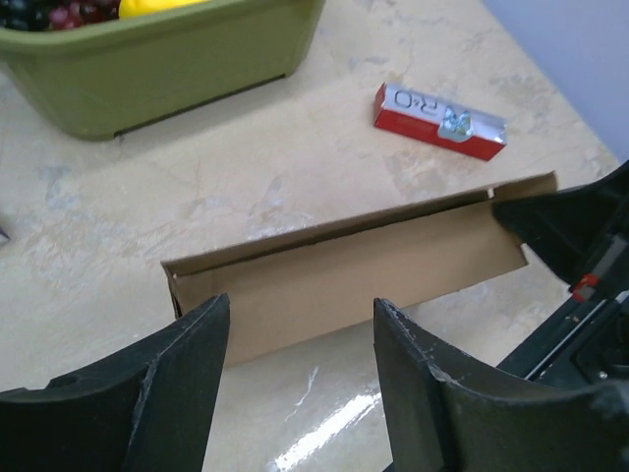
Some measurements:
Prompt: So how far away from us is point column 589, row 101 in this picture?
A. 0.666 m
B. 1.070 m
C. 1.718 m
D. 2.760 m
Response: A

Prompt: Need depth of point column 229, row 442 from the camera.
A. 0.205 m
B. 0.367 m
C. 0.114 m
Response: B

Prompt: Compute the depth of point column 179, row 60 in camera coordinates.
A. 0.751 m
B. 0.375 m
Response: B

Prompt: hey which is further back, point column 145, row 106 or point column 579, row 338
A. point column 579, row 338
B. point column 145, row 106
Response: A

